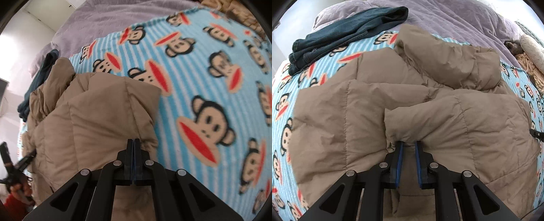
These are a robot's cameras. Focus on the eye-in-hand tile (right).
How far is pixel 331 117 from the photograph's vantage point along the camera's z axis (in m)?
0.09

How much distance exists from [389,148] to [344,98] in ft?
0.24

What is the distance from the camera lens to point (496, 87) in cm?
16.3

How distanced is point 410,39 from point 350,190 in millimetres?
189

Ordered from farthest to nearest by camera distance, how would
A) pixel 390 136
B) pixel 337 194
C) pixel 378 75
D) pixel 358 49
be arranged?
pixel 358 49, pixel 378 75, pixel 390 136, pixel 337 194

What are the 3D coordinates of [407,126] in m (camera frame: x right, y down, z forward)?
(-0.001, 0.015, 0.101)

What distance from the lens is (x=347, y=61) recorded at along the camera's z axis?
18.4 cm

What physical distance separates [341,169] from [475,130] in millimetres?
145

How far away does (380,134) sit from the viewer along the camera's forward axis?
0.10 metres

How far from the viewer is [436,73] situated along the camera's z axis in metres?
0.14

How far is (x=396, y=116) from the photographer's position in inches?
4.05

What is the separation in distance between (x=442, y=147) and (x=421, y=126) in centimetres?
3.2

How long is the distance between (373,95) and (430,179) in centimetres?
9.3

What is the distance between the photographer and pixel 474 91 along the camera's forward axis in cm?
13.7

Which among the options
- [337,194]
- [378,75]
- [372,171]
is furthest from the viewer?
[378,75]

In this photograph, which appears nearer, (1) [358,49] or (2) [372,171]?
(2) [372,171]

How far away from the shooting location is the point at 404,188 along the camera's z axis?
0.263ft

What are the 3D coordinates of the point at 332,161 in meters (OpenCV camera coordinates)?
(-0.071, 0.047, 0.076)

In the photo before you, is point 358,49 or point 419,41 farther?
point 358,49

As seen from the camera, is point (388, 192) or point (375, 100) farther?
point (375, 100)

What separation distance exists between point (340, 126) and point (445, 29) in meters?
0.46

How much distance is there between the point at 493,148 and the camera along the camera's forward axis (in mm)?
97

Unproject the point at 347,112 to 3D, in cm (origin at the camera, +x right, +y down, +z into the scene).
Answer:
(-6.1, 0.2, 9.7)
